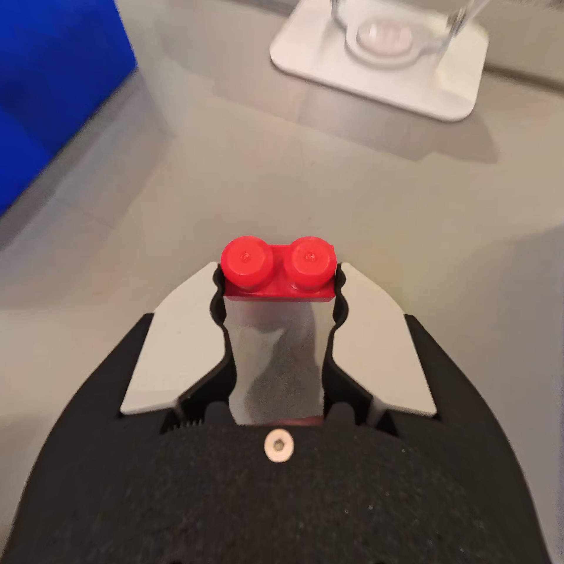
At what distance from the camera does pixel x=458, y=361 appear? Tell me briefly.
16.9 centimeters from the camera.
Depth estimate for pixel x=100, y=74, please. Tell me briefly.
Close to 22.3 centimeters.
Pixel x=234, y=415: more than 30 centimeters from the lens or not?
No
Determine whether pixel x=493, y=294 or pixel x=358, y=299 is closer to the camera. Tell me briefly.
The closer one is pixel x=358, y=299.
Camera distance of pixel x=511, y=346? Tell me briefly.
The depth is 17.3 centimeters.
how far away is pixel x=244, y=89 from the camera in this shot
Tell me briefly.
It's about 25.1 centimeters away.
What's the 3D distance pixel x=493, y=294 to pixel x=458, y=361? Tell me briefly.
Around 6.4 centimeters, point to point.
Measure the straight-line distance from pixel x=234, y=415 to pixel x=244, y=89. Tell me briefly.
Roughly 30.6 centimeters.
